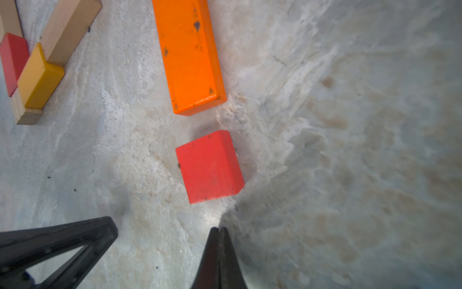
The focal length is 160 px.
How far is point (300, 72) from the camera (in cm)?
7.8
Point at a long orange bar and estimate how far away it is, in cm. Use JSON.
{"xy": [193, 72], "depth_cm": 8.5}
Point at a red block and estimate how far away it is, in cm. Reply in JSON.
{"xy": [207, 159], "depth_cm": 8.4}
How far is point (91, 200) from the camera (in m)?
0.152
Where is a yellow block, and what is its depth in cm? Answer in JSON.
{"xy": [41, 77], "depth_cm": 15.3}
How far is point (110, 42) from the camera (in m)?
0.132
